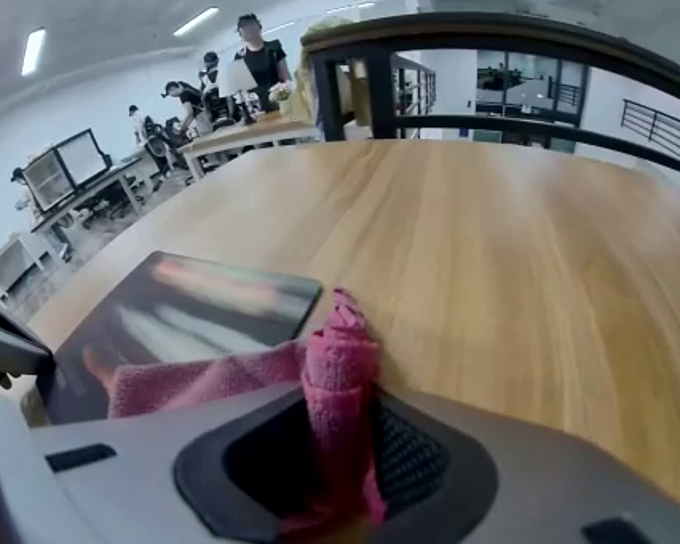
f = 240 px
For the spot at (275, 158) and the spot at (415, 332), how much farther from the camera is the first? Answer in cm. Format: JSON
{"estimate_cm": 34.1}
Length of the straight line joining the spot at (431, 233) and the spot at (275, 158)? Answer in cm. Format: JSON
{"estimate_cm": 41.1}
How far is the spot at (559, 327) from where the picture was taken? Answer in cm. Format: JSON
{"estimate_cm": 11.4}
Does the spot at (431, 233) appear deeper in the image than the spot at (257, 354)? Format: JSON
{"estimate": true}
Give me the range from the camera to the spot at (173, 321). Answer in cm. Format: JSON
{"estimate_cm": 16.9}
